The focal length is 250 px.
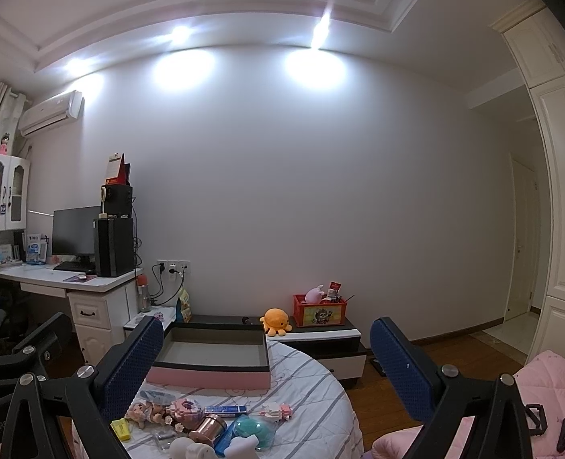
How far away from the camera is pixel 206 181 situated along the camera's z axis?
162.9 cm

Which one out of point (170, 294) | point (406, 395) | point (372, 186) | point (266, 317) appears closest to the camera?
point (406, 395)

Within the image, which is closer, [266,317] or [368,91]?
[266,317]

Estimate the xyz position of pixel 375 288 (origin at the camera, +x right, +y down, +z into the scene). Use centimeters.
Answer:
(71.9, 44.2, 178.2)

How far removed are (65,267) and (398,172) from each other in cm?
268.5

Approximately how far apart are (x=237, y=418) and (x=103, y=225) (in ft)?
4.516

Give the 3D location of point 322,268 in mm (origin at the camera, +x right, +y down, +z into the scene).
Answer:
(284, 270, 1728)

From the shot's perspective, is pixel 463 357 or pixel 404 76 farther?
pixel 404 76

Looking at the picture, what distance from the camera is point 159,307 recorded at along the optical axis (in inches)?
60.16

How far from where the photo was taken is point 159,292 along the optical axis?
156.8cm

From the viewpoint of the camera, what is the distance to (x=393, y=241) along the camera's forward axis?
180.1 cm

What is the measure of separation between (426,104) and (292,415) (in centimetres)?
253.9

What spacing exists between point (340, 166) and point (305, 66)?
90.9 cm

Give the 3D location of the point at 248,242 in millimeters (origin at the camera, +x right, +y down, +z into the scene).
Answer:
(-226, 86, 1664)

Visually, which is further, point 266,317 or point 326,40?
point 326,40

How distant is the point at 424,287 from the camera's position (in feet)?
6.049

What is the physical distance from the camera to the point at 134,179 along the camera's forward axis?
1.561 m

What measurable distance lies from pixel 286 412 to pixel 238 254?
1.346 metres

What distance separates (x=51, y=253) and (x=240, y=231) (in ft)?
5.605

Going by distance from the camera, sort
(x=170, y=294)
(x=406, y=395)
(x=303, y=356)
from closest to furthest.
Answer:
(x=406, y=395), (x=303, y=356), (x=170, y=294)

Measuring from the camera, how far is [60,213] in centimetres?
132.7

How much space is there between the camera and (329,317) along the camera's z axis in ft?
4.961

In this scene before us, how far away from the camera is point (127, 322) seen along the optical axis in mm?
1251
